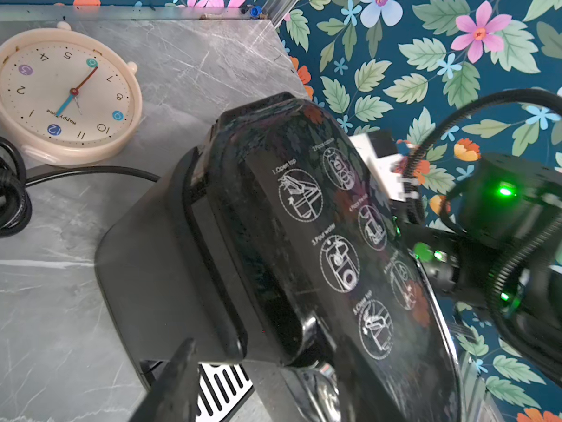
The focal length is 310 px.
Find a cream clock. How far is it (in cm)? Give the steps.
Position in the image: (64, 95)
Endpoints: (48, 28), (83, 164)
Size in the image = sqrt((83 - 48)^2 + (164 - 28)^2) = 140 px
Real size: about 12.9 cm
Distance = focal length * real size / size in the image = 310 * 12.9 / 140 = 28.6 cm
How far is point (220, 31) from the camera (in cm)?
49.6
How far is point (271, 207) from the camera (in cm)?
13.8
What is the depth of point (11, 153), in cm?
26.0
